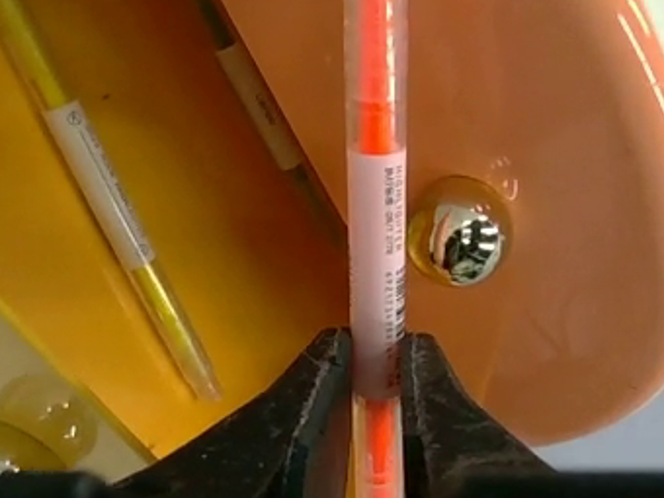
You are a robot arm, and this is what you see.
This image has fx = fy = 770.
Q1. The spot at 659,75 — depth?
A1. 13.0 cm

Q2. How far is the spot at 186,51 located from the spot at 659,75?
A2. 15.7 cm

Q3. If I'm looking through this camera, how far away is the spot at 0,49?
A3. 20.0 cm

Q4. Which has the larger depth value, the spot at 186,51 or the spot at 602,86?
A4. the spot at 186,51

Q5. For my depth test, please say which of the spot at 481,332 and the spot at 426,8 is the farther object.
A5. the spot at 481,332

Q6. The spot at 426,8 to the spot at 0,49, how far?
A6. 12.0 cm

